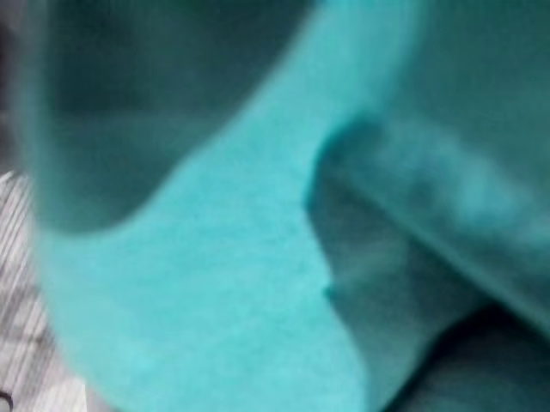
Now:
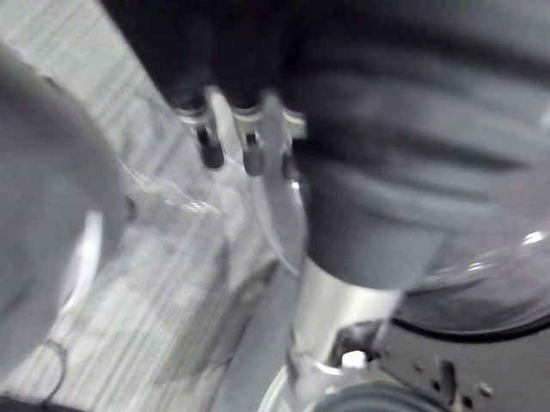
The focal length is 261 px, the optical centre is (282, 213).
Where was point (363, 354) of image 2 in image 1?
moved
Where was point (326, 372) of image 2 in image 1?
moved
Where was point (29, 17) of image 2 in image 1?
out of view
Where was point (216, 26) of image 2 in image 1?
moved
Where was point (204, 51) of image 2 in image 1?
moved
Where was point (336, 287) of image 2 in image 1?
moved
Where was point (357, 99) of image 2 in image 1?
moved
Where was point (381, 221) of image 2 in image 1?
moved
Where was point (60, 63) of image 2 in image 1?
out of view
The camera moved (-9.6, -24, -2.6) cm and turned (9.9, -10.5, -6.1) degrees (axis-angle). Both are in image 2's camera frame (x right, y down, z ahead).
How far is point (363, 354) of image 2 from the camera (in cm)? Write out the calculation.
In image 1: it moved, so can't triangulate
Depth ≈ 7.7 cm
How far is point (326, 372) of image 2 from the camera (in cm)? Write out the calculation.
In image 1: it moved, so can't triangulate
Depth ≈ 8.1 cm
